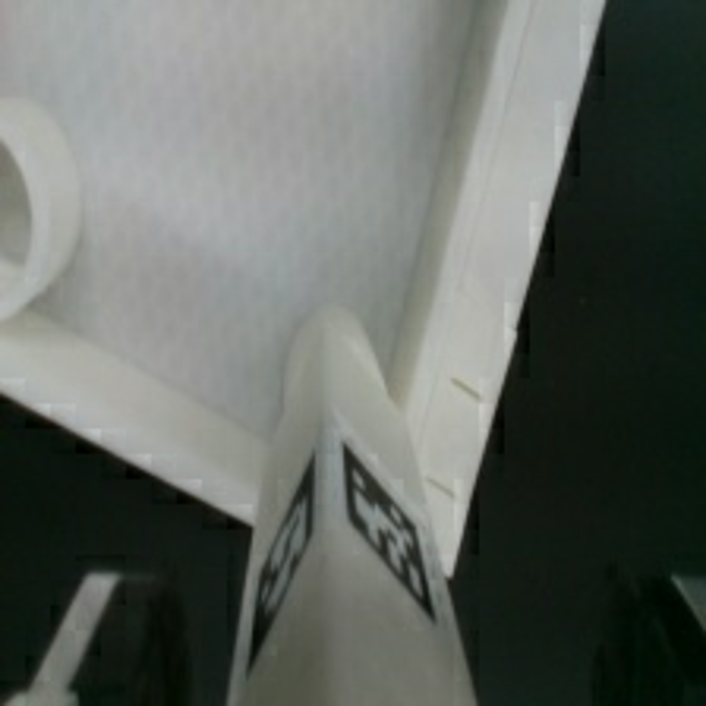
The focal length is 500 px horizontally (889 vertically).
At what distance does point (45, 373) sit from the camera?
0.146 m

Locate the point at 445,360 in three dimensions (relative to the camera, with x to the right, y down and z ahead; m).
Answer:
(0.028, 0.002, 0.159)

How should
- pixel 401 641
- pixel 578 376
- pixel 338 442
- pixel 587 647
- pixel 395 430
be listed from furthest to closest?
pixel 587 647 > pixel 578 376 > pixel 395 430 > pixel 338 442 > pixel 401 641

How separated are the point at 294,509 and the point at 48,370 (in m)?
0.092

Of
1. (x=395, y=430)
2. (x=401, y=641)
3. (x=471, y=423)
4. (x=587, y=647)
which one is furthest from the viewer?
(x=587, y=647)

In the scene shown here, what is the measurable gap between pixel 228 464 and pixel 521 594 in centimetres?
12.6

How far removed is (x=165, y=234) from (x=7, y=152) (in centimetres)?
4.8

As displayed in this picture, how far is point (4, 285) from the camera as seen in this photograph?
0.146 metres

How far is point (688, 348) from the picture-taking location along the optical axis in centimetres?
20.3

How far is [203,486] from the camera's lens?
15.2cm

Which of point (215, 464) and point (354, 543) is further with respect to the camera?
point (215, 464)

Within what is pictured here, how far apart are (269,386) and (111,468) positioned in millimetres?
58

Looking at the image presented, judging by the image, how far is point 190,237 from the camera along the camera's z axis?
16.8 centimetres

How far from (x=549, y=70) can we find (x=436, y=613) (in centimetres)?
10.2

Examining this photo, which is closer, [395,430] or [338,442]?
[338,442]

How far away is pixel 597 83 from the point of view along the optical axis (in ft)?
0.594

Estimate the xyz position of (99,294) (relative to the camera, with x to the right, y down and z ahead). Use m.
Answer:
(-0.086, -0.010, 0.166)

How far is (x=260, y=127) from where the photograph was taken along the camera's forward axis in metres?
0.166

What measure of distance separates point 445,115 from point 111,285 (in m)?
0.118

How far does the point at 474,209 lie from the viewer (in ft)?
0.502

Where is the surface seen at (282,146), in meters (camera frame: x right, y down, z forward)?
(-0.026, -0.038, 0.168)

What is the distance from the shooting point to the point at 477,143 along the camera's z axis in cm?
15.0

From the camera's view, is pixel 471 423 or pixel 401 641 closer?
pixel 401 641
